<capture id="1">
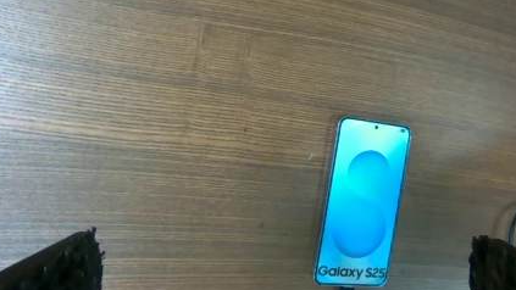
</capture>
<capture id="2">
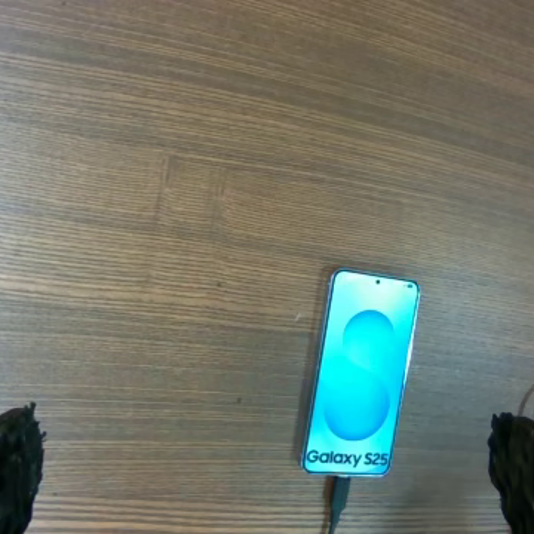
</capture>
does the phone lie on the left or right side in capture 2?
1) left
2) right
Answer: 2
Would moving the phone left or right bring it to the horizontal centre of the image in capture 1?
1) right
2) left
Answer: 2
